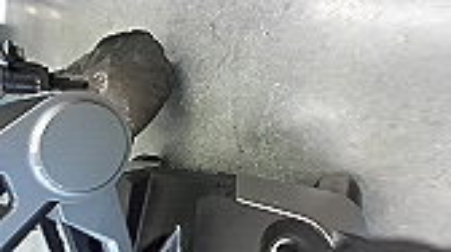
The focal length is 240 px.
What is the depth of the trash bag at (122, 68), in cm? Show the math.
Real size ~ 22.9 cm
Opposite edges: (94, 48), (165, 101)
Size in the image = sqrt((165 - 94)**2 + (101 - 48)**2) = 89 px
Depth = focal length * real size / size in the image = 240 * 22.9 / 89 = 61.8 cm
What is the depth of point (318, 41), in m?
0.570
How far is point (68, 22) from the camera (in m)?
1.280
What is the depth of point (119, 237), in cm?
30.7
